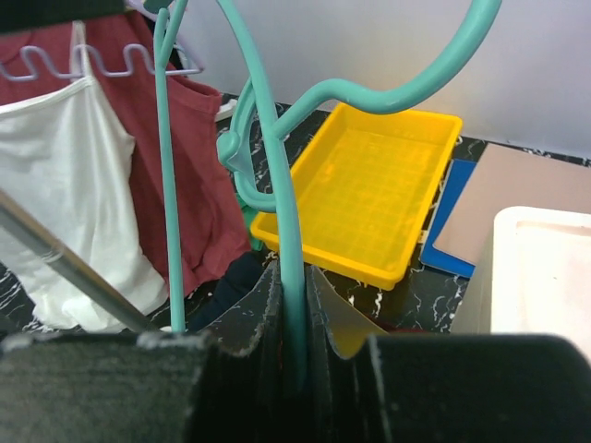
- How much is the distance from the yellow bin at (369,185) to the spot at pixel (256,331)? No need to be exact. Use a full sentence.
- The straight-line distance between the yellow bin at (369,185) and the spot at pixel (256,331) is 618 millimeters.
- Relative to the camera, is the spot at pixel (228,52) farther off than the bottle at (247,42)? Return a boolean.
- I can't see the bottle here.
- the depth at the spot at pixel (190,268)? No need to be exact. Use a full sentence.
- The spot at pixel (190,268) has a depth from the camera of 585 millimeters.
